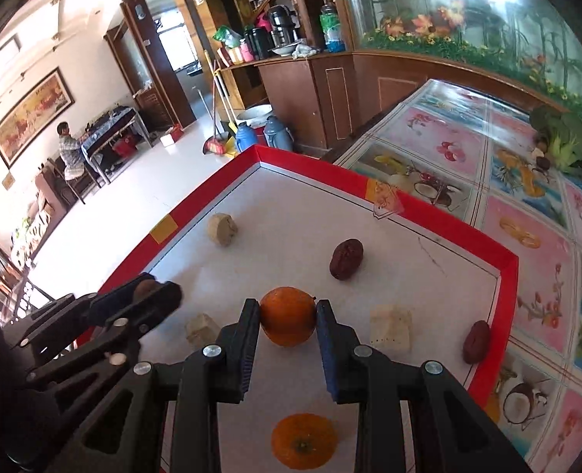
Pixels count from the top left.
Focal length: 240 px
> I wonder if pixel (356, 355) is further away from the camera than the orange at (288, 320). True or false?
false
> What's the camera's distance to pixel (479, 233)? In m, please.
0.126 m
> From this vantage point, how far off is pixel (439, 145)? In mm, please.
242 mm
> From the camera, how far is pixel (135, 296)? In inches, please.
5.0 in
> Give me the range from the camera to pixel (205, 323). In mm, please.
127 mm
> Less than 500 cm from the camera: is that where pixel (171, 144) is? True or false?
true
